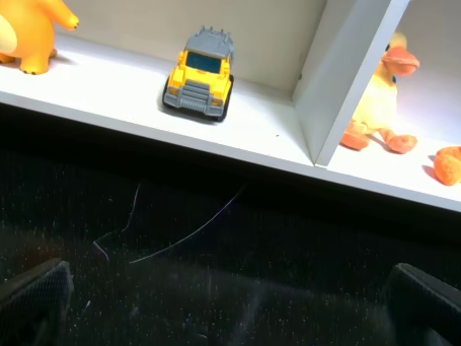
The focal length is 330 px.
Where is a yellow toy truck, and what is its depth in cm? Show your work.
Location: (201, 79)
Opposite edges: (193, 110), (215, 31)
Span in the image = √((215 - 193)² + (110 - 31)²) = 82 px
Actual span ≈ 7.4 cm
Distance from the camera = focal length × actual span / span in the image = 330 × 7.4 / 82 = 29.8 cm
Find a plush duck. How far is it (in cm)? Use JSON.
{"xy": [374, 116], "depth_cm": 34.2}
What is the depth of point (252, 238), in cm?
34.2
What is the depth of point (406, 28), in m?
0.357
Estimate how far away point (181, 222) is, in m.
0.339
